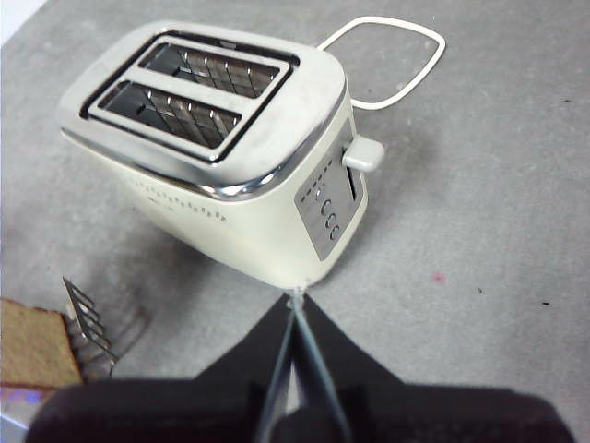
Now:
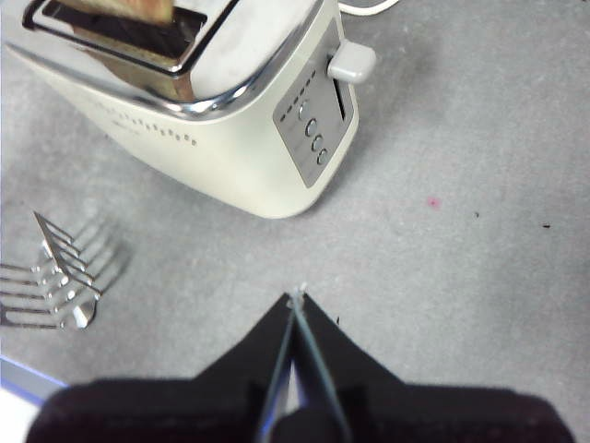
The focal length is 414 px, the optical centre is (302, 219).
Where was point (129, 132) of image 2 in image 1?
[162, 207]
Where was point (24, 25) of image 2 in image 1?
[80, 115]
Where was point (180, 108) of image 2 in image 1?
[214, 190]
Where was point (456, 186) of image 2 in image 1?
[459, 263]
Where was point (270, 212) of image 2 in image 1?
[285, 283]
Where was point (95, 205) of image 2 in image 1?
[118, 272]
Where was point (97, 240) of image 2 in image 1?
[117, 306]
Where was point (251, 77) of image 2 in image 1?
[278, 167]
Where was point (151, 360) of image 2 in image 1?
hidden
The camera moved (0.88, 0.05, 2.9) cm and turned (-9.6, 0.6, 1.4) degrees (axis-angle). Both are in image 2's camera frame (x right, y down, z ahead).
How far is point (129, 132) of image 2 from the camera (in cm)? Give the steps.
In image 1: (162, 207)
Lens distortion: small
Corrected for the turn = (162, 207) rotated by (9.6, -0.6, -1.4) degrees = (153, 140)
Parallax in x = 153 - 129 = 24 px
Pixels from centre = 153 - 302 = -149 px
Depth = (focal length * move right - pixels from centre * move ahead) / parallax = (414 * 0.88 - (-149) * 2.9) / 24 = (364.32 - (-432.1)) / 24 = 796.42 / 24 = 33.2 cm
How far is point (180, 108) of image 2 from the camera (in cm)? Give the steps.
In image 1: (214, 190)
Lens distortion: small
Corrected for the turn = (214, 190) rotated by (9.6, -0.6, -1.4) degrees = (206, 121)
Parallax in x = 206 - 180 = 26 px
Pixels from centre = 206 - 302 = -96 px
Depth = (focal length * move right - pixels from centre * move ahead) / parallax = (414 * 0.88 - (-96) * 2.9) / 26 = (364.32 - (-278.4)) / 26 = 642.72 / 26 = 24.7 cm
